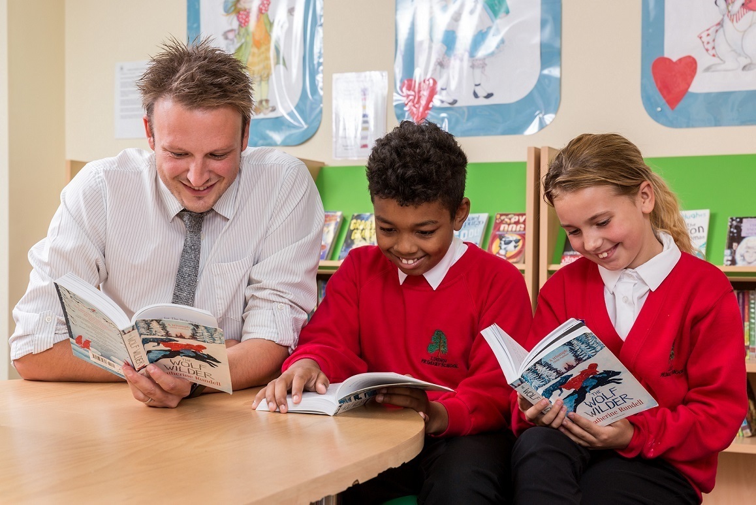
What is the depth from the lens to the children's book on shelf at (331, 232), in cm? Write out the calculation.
Opposite edges: (332, 211), (327, 259)
True size parallel to the image plane ~ 21.4 cm
Apparent size = sqrt((332 - 327)**2 + (259 - 211)**2) = 48 px
Focal length ~ 740 px
Depth = focal length * true size / apparent size = 740 * 21.4 / 48 = 329.9 cm
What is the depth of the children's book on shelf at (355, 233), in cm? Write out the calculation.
Opposite edges: (358, 213), (343, 259)
True size parallel to the image plane ~ 21.3 cm
Apparent size = sqrt((358 - 343)**2 + (259 - 213)**2) = 48 px
Depth = focal length * true size / apparent size = 740 * 21.3 / 48 = 328.4 cm
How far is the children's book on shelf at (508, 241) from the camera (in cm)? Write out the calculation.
Opposite edges: (512, 212), (512, 263)
True size parallel to the image plane ~ 20.2 cm
Apparent size = 263 - 212 = 51 px
Depth = focal length * true size / apparent size = 740 * 20.2 / 51 = 293.1 cm
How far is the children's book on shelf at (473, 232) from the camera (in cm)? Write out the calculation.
Opposite edges: (486, 212), (477, 245)
True size parallel to the image plane ~ 14.2 cm
Apparent size = sqrt((486 - 477)**2 + (245 - 212)**2) = 34 px
Depth = focal length * true size / apparent size = 740 * 14.2 / 34 = 309.1 cm
